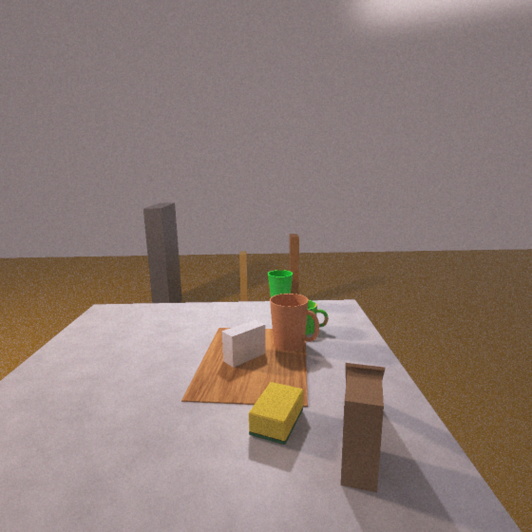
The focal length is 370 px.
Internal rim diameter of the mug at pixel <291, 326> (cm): 8.5 cm
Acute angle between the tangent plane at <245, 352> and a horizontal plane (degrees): 90°
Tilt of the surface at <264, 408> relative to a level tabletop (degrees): 0°
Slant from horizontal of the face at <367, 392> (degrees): 0°
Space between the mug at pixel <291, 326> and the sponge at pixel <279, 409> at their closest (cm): 19.1 cm
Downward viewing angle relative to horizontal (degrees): 15°
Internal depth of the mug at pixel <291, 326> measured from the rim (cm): 10.9 cm
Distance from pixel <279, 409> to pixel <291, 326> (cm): 26.9 cm
